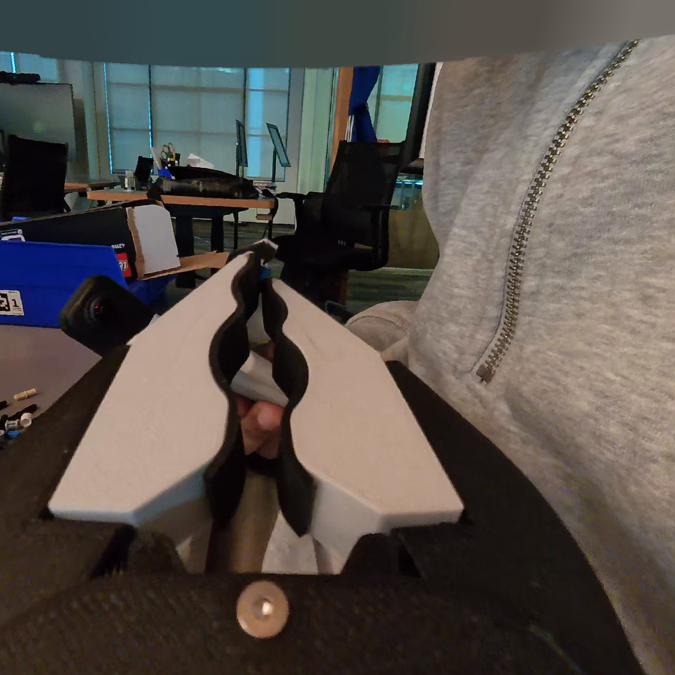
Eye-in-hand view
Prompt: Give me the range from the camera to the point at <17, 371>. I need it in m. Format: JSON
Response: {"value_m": 0.357}

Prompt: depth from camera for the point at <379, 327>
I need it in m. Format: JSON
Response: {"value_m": 0.358}

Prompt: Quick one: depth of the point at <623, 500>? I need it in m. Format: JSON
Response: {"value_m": 0.110}

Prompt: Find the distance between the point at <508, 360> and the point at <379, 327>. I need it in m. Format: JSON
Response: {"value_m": 0.193}

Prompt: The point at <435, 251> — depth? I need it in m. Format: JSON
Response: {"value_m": 4.172}

